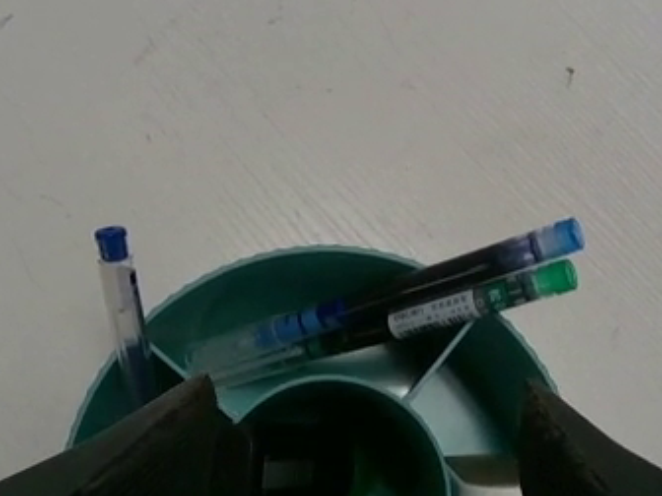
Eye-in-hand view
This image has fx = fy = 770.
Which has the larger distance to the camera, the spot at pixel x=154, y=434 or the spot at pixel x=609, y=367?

The spot at pixel x=609, y=367.

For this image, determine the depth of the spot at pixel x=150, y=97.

0.359 m.

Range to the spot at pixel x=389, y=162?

0.350 m.

